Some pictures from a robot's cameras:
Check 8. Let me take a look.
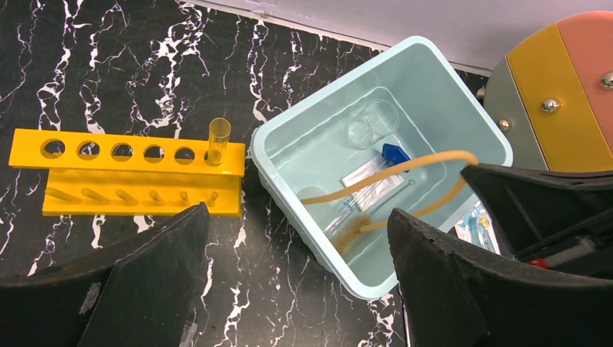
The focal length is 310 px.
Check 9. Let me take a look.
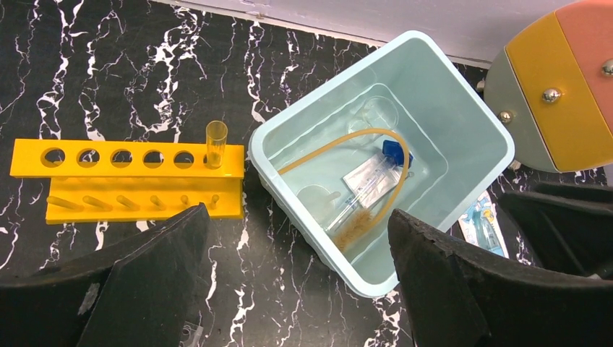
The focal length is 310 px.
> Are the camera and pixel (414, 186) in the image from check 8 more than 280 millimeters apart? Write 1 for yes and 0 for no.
1
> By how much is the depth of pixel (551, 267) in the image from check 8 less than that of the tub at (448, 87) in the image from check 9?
211 millimeters.
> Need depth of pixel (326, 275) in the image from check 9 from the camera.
446 millimeters.
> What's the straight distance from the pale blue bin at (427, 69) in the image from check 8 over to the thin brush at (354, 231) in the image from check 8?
249 millimeters.
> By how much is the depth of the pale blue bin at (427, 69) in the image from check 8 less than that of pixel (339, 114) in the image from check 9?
65 millimeters.
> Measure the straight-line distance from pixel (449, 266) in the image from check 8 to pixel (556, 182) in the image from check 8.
181 millimeters.
